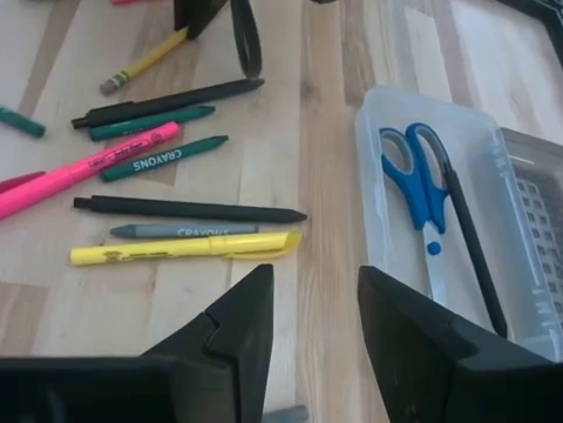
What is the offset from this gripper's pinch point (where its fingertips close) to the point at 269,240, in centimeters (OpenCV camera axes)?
(-1.9, -0.1, 13.5)

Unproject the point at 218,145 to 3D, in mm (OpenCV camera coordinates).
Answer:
(-44, -47, 270)

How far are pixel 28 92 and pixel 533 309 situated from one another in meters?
0.366

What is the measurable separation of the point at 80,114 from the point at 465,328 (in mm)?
253

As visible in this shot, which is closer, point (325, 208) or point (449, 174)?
point (325, 208)

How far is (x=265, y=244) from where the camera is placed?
24.2 cm

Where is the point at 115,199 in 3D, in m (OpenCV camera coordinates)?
(-0.098, -0.007, 0.225)

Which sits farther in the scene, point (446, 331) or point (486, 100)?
point (486, 100)

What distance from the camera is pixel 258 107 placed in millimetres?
301

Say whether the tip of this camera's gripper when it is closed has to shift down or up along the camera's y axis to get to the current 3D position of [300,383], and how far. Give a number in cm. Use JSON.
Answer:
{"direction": "down", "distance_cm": 8.2}

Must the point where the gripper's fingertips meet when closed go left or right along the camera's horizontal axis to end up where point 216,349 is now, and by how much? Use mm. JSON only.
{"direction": "left", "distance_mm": 21}

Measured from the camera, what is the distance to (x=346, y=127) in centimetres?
32.6

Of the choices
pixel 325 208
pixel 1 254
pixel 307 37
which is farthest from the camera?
pixel 307 37

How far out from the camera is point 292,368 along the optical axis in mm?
225

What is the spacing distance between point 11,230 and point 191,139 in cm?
12.0

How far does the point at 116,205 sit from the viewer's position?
0.733ft

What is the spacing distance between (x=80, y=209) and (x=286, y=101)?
17.7 centimetres

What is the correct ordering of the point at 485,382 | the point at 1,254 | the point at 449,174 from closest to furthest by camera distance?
the point at 485,382 < the point at 1,254 < the point at 449,174

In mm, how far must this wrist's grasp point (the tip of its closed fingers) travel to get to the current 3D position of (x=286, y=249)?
142

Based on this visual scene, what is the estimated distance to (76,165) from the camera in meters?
0.223

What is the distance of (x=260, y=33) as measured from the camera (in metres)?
0.337

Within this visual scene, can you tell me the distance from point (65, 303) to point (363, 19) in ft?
1.254

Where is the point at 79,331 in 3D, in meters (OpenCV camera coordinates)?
(-0.104, 0.062, 0.194)

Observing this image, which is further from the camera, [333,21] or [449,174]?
[333,21]

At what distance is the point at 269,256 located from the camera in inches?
9.75

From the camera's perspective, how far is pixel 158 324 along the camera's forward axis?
0.209 m

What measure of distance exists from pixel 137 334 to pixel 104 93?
0.161 metres
